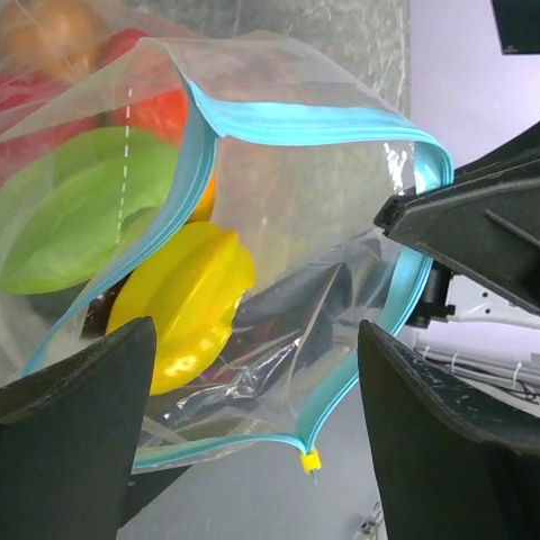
<question>Measure the sideways offset of the bag seen at 116,205 from the jaws.</question>
<answer>Left 61 mm.</answer>
<question>Measure the sideways offset of the yellow ribbed toy fruit seen at 186,289 from the jaws.</question>
<answer>Left 37 mm.</answer>
<question>Measure the sideways offset of the food seen at 53,33 from the jaws.</question>
<answer>Left 111 mm.</answer>
<question>how much further does the gripper need to advance to be level with the yellow ribbed toy fruit seen at 186,289</question>
<answer>~58 mm.</answer>
<question>How far should I advance the hand so its fingertips are level with the bag seen at 116,205?</question>
<answer>~68 mm.</answer>
<question>Robot, how far forward along the approach axis is the food seen at 53,33 from your fingertips?</question>
<answer>~173 mm.</answer>
